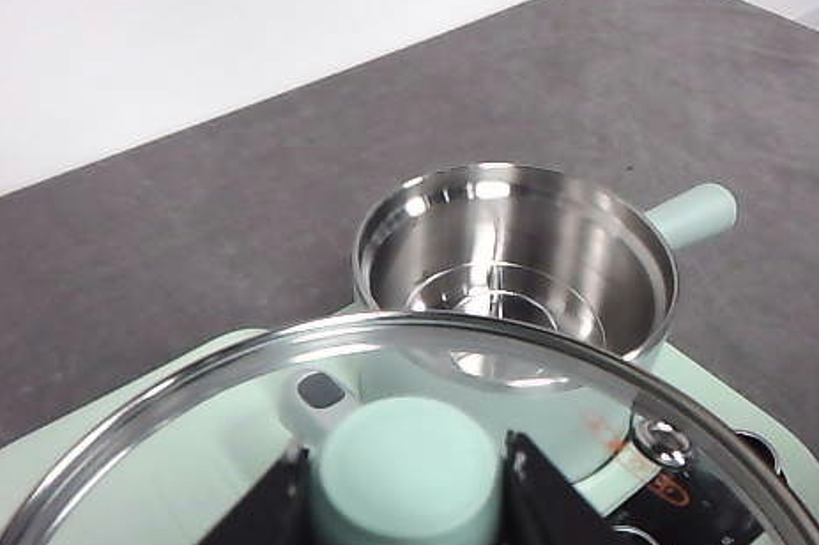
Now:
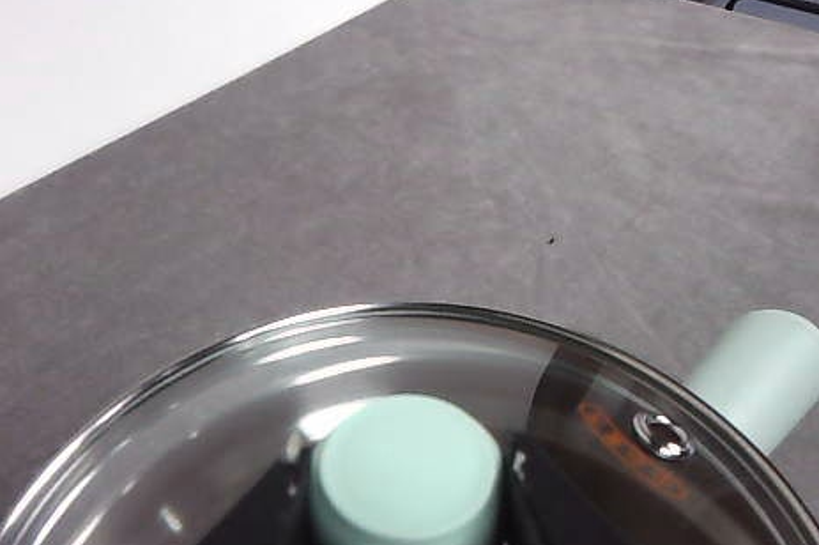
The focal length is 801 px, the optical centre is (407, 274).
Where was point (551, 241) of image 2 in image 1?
[629, 168]
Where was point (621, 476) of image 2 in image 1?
moved
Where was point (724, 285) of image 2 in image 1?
[738, 211]
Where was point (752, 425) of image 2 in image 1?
[681, 228]
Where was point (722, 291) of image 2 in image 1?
[736, 214]
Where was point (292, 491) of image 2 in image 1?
on the gripper
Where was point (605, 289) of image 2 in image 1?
[657, 201]
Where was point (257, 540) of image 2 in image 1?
on the gripper
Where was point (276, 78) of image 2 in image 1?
[462, 39]
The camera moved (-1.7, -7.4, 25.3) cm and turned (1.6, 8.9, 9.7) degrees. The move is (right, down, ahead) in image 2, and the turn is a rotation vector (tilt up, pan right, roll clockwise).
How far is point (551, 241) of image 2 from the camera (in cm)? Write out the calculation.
In image 1: (629, 168)
Lens distortion: small
Without the rotation = (629, 168) rotated by (-1.6, -8.9, -9.7) degrees = (481, 169)
Parallax in y = 169 - 241 = -72 px
Pixels from centre = 169 - 274 = -105 px
Depth = (focal length × move down - pixels from centre × move ahead) / parallax = (801 × (-7.4) - (-105) × 25.3) / (-72) = (-5927.4 - (-2656.5)) / (-72) = -3270.9 / (-72) = 45.4 cm
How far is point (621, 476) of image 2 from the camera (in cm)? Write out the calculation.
In image 1: it moved, so can't triangulate
Depth ≈ 17.4 cm
